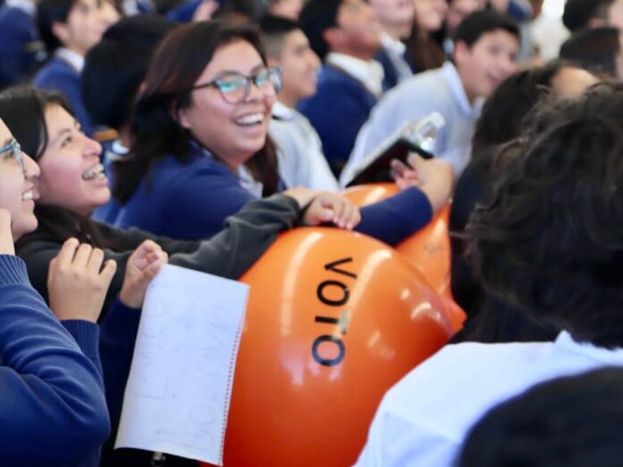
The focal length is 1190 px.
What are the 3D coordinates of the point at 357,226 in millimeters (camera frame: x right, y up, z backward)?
(107, 17, -2823)

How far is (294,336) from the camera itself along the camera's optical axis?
238 cm

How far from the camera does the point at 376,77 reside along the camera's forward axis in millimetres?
6169

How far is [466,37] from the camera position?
4.97 m

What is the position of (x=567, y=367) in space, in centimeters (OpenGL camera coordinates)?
(29, -15, -140)

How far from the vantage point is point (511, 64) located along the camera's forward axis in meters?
4.94

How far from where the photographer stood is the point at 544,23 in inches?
360

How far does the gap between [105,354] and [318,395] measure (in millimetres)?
457

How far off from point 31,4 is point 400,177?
5.64m

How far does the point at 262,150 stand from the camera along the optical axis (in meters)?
3.47

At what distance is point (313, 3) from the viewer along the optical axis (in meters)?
6.15

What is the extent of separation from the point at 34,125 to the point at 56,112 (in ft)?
0.23

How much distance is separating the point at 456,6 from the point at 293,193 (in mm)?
6288

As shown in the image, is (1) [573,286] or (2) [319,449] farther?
(2) [319,449]

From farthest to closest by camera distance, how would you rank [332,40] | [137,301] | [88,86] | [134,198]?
[332,40], [88,86], [134,198], [137,301]

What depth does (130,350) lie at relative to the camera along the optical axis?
2462 mm

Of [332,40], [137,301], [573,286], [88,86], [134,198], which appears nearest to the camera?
[573,286]

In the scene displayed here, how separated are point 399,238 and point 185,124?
674 mm

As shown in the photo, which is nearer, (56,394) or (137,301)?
(56,394)

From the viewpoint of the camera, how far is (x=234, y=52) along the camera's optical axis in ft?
10.6

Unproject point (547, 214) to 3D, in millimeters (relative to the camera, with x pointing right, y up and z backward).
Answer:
(272, 22, -1399)

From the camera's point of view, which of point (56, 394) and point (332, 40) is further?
point (332, 40)

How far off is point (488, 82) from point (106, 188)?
271 cm
